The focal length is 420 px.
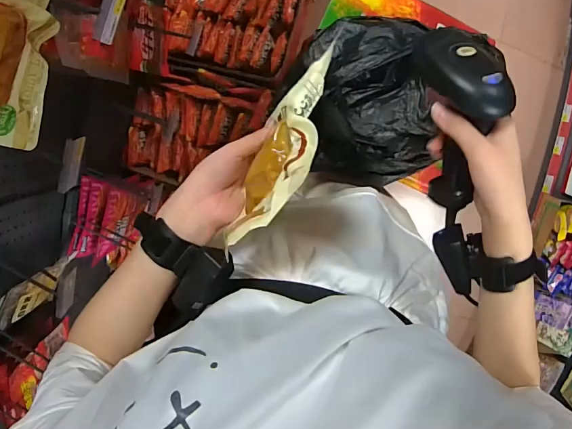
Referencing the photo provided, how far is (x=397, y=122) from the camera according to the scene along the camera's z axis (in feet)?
2.134

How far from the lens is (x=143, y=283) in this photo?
38.0 cm

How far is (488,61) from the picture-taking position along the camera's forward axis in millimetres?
301

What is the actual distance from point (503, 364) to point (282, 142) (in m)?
0.292

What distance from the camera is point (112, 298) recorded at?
379 mm

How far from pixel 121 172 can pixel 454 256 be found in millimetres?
950

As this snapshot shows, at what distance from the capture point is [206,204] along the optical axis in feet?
1.259

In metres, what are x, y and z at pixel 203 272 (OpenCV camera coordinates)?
(-0.076, 0.055, 0.381)

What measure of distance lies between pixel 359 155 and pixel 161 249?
14.02 inches

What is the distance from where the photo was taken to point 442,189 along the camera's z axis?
15.19 inches

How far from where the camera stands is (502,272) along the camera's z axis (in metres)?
0.326

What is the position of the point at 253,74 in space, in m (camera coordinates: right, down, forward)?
(-0.083, -0.340, 0.980)

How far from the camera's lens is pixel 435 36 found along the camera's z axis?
299 mm

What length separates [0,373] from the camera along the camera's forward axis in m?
0.549

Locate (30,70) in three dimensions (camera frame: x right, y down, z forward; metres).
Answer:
(-0.243, -0.125, 0.321)
